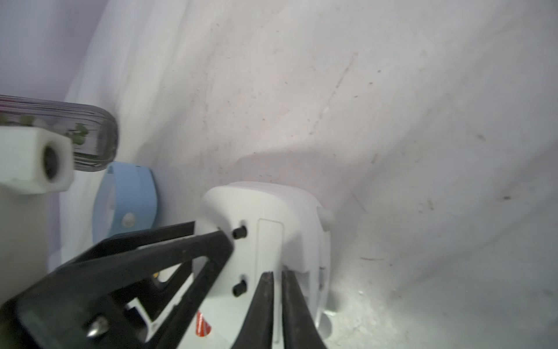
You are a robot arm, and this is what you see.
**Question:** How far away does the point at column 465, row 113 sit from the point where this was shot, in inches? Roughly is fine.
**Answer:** The point at column 465, row 113 sits 4 inches from the camera.

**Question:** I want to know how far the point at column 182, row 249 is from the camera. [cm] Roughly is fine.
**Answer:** In this image, the depth of the point at column 182, row 249 is roughly 11 centimeters.

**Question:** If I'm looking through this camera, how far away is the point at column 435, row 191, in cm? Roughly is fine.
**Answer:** From the lens, the point at column 435, row 191 is about 10 centimeters away.

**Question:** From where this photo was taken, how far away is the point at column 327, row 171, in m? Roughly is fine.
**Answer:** The point at column 327, row 171 has a depth from the camera of 0.13 meters.

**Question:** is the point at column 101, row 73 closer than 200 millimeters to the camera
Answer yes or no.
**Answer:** No.

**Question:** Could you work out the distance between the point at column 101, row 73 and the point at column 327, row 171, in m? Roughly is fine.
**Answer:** As the crow flies, the point at column 101, row 73 to the point at column 327, row 171 is 0.48 meters.

